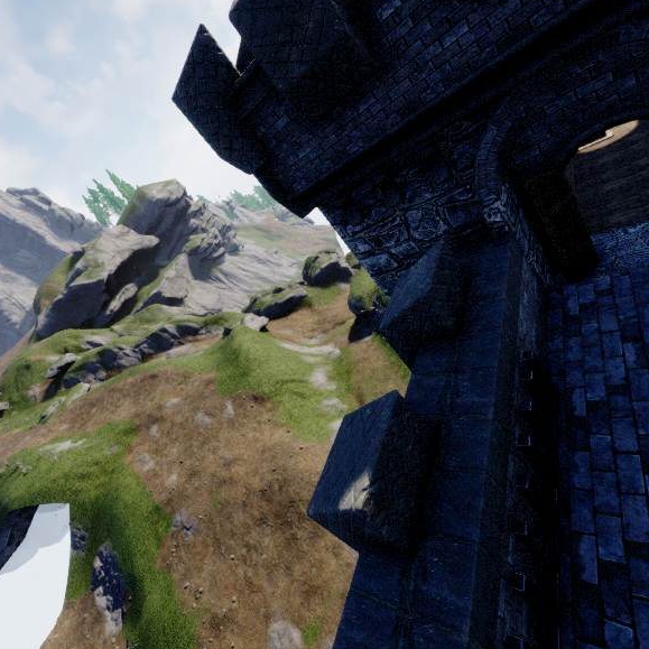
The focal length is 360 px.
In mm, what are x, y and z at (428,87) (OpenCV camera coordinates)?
(1516, -3440, 5074)

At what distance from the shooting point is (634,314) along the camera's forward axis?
5777 millimetres

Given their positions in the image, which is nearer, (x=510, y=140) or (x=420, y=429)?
(x=420, y=429)

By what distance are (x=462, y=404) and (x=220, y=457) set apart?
24387 millimetres

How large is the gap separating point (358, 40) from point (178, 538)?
2677 cm

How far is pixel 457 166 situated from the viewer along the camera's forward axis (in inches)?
243

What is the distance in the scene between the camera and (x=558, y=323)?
6.57 m

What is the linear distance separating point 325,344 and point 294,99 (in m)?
32.8

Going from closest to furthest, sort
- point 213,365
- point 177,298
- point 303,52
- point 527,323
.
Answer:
point 303,52 → point 527,323 → point 213,365 → point 177,298

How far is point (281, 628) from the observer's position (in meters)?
17.0

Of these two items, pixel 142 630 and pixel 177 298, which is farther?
pixel 177 298

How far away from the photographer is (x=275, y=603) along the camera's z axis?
1786cm

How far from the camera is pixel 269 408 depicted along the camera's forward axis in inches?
1094

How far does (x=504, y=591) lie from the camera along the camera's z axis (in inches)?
144

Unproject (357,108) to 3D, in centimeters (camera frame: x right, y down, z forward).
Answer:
(53, -349, 565)

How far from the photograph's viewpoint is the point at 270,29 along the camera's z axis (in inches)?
190

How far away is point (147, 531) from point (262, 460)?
932cm

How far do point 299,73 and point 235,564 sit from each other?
22801 millimetres

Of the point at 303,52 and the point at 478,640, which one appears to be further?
the point at 303,52

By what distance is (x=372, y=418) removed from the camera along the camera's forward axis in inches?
165

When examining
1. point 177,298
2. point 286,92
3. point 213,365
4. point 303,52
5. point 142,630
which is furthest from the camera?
point 177,298

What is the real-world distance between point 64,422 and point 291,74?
4596 cm

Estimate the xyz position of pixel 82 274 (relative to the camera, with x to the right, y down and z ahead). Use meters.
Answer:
(-43.55, -9.17, 64.63)
